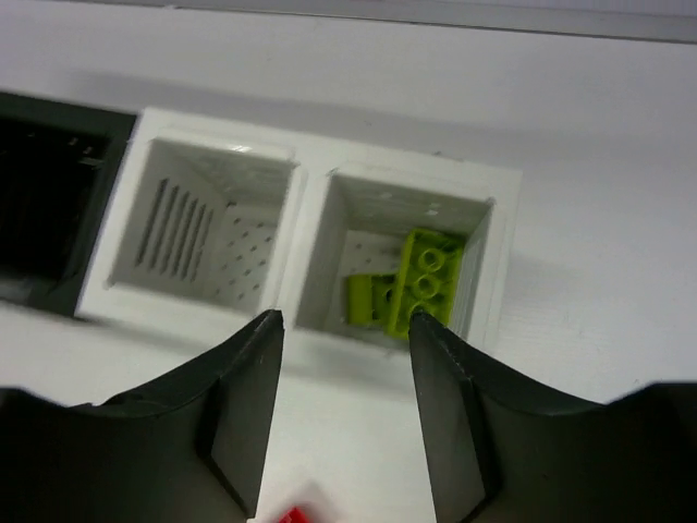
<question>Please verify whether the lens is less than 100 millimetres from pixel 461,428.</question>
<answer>yes</answer>
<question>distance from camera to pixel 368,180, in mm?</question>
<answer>199</answer>
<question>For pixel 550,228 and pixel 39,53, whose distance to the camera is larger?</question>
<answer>pixel 39,53</answer>
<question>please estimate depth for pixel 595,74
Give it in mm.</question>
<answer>332</answer>
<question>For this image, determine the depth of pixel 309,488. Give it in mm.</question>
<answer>297</answer>
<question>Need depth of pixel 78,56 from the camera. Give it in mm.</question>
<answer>374</answer>
